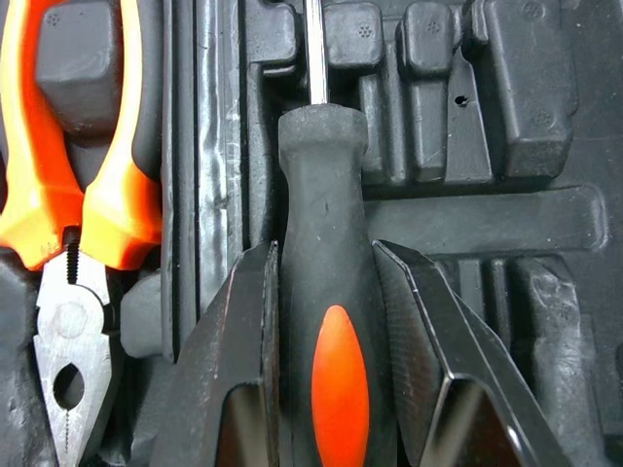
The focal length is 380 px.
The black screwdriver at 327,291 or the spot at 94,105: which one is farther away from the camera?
The spot at 94,105 is deeper.
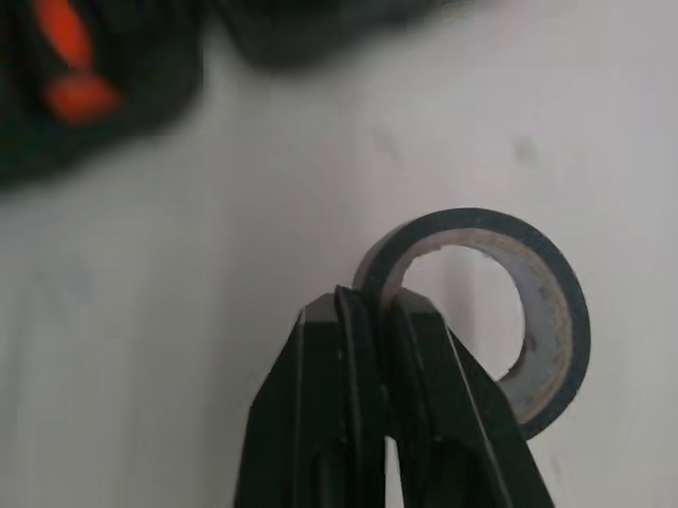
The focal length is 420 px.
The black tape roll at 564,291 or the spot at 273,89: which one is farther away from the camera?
The spot at 273,89 is deeper.
